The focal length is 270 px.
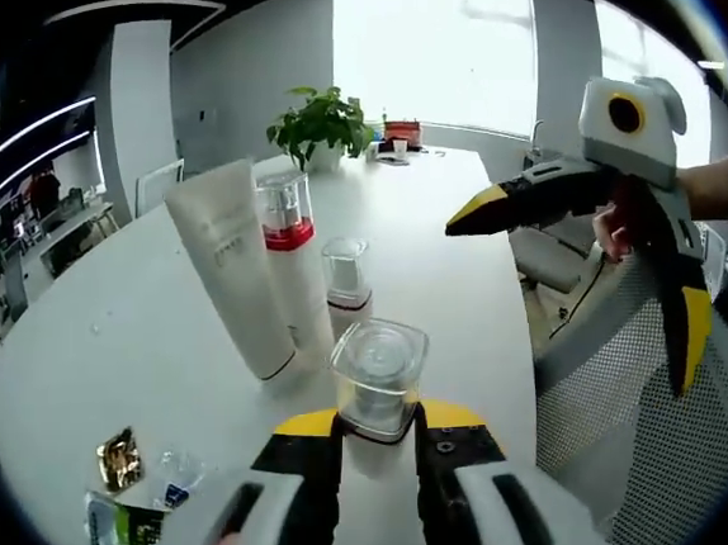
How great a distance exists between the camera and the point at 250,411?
198mm

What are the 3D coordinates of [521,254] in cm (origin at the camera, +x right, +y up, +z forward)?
(74.2, 9.2, 110.4)

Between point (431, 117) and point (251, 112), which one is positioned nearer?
point (431, 117)

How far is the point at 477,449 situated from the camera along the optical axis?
0.061m

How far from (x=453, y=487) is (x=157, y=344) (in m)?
0.354

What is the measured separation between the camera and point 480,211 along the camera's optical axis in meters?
0.154

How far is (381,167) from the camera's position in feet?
3.193

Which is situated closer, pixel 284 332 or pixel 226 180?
pixel 226 180

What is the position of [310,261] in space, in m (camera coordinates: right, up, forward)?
(-0.042, 0.008, 0.204)

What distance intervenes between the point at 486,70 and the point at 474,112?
0.427 meters

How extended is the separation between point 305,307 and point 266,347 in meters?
0.048

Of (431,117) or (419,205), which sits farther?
(431,117)

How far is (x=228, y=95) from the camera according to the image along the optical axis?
225.4 cm

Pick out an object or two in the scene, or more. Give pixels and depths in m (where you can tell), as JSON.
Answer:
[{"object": "white tube", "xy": [232, 269], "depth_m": 0.144}, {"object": "red-collared pump bottle", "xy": [294, 251], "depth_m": 0.188}, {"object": "small clear-capped bottle", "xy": [376, 382]}, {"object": "white table", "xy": [126, 340]}]

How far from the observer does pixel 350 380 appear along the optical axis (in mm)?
77

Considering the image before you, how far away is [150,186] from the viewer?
2.705 feet

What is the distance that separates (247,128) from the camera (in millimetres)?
2435

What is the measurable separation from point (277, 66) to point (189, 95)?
1427 mm
